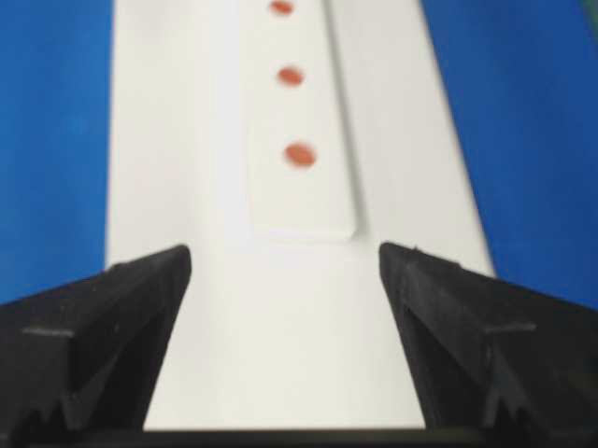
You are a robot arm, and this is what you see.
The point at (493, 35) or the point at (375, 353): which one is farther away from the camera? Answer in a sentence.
Of the point at (493, 35) and the point at (375, 353), the one with the larger depth is the point at (493, 35).
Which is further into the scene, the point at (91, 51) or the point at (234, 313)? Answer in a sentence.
Of the point at (91, 51) and the point at (234, 313), the more remote from the camera is the point at (91, 51).
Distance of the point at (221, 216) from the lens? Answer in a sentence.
The point at (221, 216) appears at a camera distance of 35.5 cm.
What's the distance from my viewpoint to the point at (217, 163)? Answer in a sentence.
In camera coordinates, the point at (217, 163) has a depth of 37.2 cm.
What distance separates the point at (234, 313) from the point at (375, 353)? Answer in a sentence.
In the real scene, the point at (234, 313) and the point at (375, 353) are separated by 7.9 cm, point to point.
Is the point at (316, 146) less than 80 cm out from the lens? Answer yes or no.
yes
